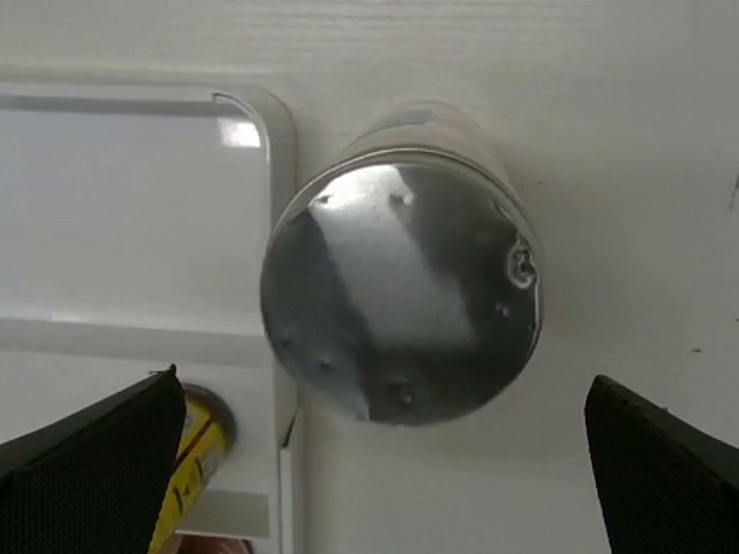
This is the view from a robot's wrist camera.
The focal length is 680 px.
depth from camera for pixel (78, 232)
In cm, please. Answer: It's about 29.1 centimeters away.
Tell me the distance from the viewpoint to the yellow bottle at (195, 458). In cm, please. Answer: Estimated at 27.0 centimeters.
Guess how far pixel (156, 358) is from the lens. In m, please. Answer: It's 0.305 meters away.
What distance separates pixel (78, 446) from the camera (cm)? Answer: Depth: 10.5 centimeters.
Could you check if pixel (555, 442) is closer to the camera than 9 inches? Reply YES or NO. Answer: NO
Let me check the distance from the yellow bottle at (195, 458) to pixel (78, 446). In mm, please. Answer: About 173 millimeters, straight-line.
